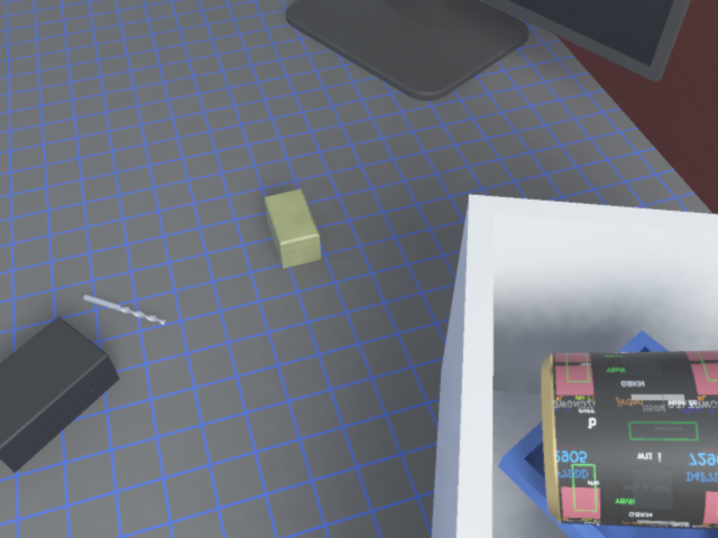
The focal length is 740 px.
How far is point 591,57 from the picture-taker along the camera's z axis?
42.29 inches

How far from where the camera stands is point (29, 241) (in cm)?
58.7

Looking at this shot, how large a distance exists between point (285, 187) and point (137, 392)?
21.9 centimetres

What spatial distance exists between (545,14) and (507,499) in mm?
412

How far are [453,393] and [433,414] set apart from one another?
0.452 ft

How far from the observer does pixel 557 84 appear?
2.350ft

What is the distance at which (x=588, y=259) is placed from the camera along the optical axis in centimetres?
38.7

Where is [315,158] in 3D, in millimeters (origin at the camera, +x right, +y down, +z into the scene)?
(-38, -98, 649)

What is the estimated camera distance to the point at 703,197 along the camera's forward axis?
3.000 ft

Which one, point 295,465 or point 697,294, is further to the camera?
point 295,465

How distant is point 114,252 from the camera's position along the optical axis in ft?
1.900

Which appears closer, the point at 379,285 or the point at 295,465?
the point at 295,465

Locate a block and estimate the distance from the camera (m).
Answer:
(293,229), 0.554 m

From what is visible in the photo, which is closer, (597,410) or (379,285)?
(597,410)

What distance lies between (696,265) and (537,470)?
133 millimetres

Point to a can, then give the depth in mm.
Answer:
(682,439), 285 mm

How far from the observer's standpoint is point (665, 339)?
431 millimetres

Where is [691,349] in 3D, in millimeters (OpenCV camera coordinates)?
(195, 47, 435)

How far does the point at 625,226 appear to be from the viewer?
36.6 cm
